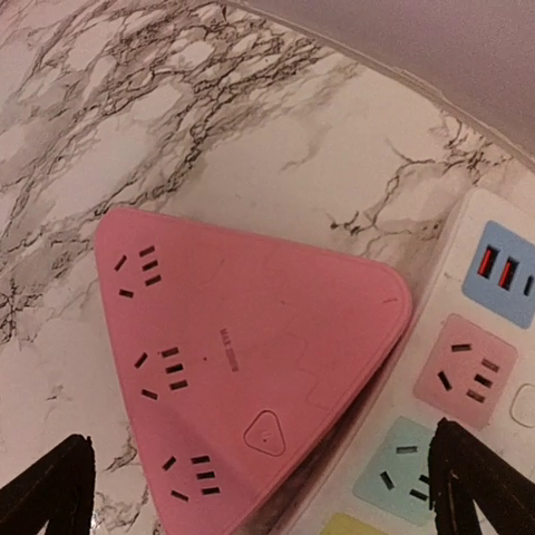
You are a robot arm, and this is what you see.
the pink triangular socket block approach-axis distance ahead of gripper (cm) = 4
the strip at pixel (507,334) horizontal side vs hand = right
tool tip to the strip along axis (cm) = 4
